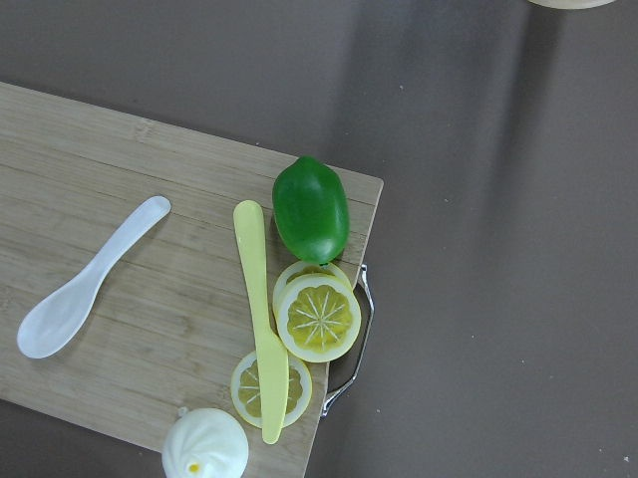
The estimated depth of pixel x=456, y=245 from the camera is 34 cm.
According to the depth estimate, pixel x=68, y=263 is 35 cm from the camera.
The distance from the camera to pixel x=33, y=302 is 35 cm.
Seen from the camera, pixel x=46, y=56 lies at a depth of 38 cm.
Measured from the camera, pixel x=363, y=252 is 33 cm away.
